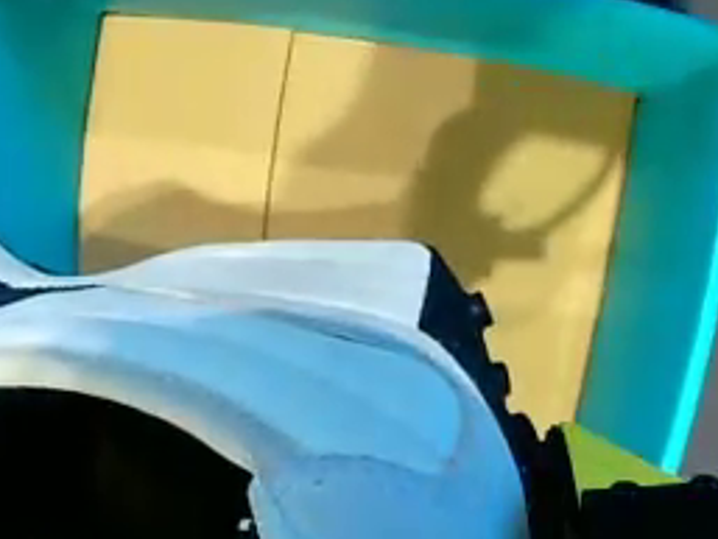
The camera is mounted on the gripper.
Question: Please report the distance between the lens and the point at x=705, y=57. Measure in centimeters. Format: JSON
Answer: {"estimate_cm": 19.9}

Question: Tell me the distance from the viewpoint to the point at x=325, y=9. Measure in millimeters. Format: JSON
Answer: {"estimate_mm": 273}

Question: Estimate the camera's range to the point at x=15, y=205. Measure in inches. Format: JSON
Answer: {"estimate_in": 12.5}

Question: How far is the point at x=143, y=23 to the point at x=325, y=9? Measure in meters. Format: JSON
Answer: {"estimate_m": 0.154}

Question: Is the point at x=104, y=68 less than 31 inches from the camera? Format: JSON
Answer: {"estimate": true}

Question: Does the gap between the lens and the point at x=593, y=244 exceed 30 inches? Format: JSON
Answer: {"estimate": false}

